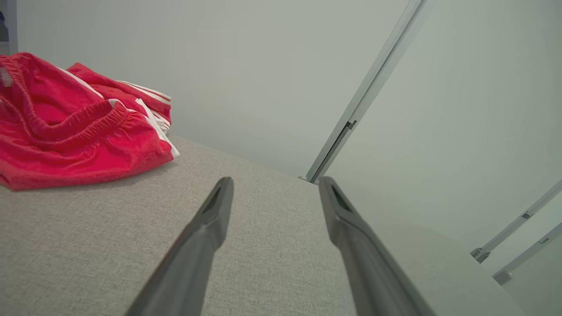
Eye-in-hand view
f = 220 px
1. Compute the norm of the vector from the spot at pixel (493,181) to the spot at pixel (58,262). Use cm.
123.9 centimetres or so.
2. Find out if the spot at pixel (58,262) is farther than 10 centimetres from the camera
yes
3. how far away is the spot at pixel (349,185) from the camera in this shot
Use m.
Its depth is about 0.820 metres.
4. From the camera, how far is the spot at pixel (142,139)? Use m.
About 0.266 metres from the camera.
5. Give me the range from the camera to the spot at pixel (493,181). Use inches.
32.7 inches.
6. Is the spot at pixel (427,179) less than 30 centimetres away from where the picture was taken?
no
